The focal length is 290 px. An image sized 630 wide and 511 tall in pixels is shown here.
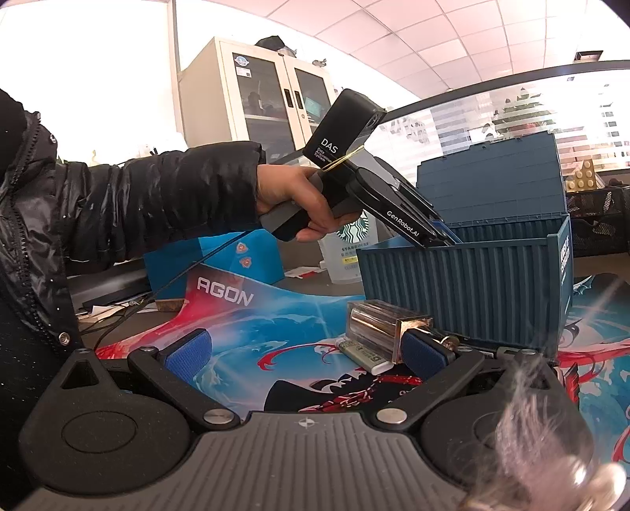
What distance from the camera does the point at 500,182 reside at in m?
0.272

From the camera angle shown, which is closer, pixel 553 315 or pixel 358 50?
pixel 553 315

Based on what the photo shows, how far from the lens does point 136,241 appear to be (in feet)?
1.054

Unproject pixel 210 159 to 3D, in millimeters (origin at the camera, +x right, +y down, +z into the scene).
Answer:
(-103, -113, 304)

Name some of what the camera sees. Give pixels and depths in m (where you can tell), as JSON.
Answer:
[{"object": "lighter", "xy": [364, 356], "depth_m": 0.254}, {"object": "clear case", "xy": [384, 321]}]

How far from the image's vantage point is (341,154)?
0.237 meters

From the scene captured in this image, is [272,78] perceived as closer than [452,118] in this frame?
No

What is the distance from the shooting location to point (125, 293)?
38.96 inches

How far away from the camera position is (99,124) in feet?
3.547

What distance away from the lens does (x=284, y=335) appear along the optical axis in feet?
1.256

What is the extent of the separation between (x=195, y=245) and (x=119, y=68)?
1.414m

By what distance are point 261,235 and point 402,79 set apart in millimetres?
3894

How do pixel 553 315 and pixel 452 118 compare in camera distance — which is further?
pixel 452 118

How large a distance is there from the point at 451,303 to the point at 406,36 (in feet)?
11.294

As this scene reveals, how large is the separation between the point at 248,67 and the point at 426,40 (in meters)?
2.598

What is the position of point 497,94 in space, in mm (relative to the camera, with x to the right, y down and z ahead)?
(400, -344, 437)

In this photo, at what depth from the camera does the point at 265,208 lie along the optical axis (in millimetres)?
322

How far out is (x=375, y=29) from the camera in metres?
2.276
